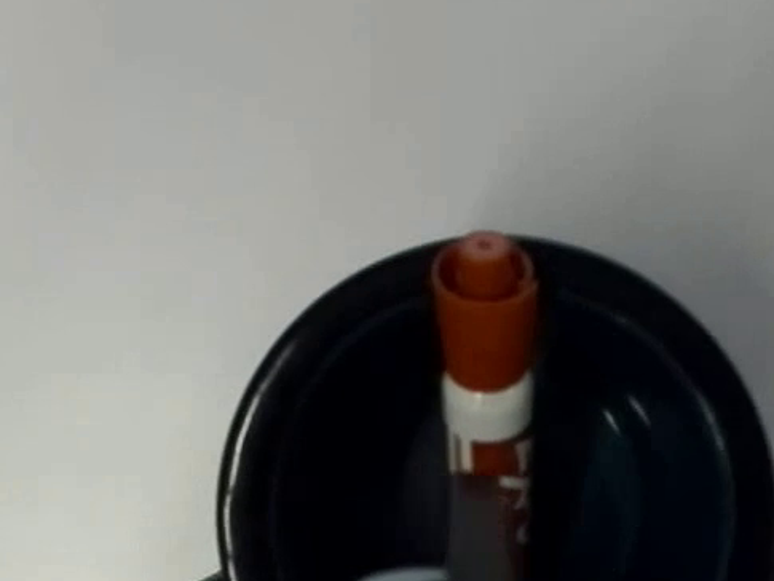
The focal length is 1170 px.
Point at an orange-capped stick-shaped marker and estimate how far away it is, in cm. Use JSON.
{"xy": [481, 273], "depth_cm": 18.8}
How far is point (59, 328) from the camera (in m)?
0.31
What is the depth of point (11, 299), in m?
0.31
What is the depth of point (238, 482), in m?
0.22
